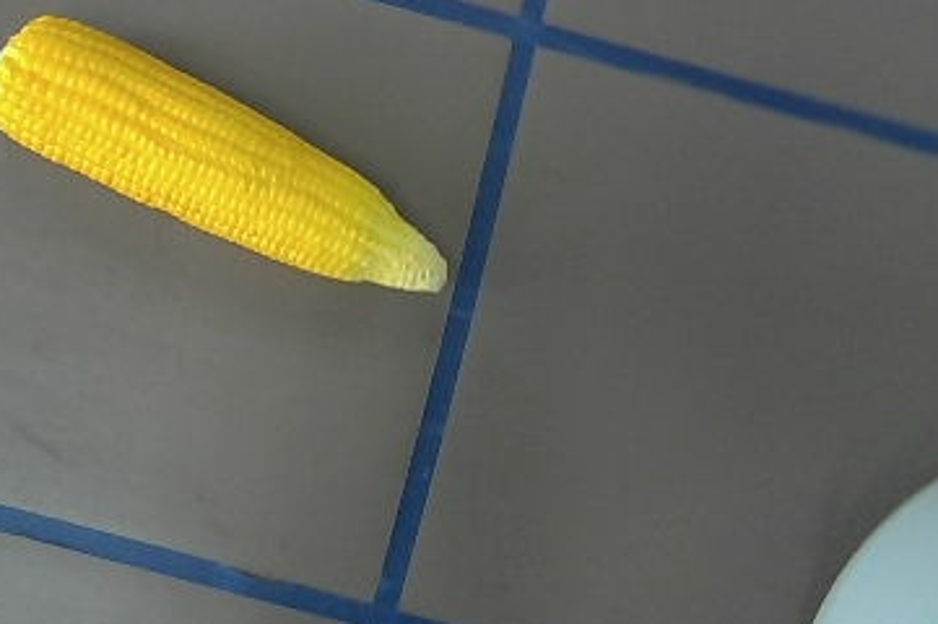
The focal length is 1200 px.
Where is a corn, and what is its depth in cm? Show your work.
Location: (79, 97)
Endpoints: (193, 226), (249, 111)
Apparent size = sqrt((249 - 193)^2 + (226 - 111)^2) = 128 px
True size ≈ 4.7 cm
Distance = focal length * true size / apparent size = 1200 * 4.7 / 128 = 44.1 cm
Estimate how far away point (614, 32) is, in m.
0.487
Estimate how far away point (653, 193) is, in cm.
48.3
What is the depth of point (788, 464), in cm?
47.6
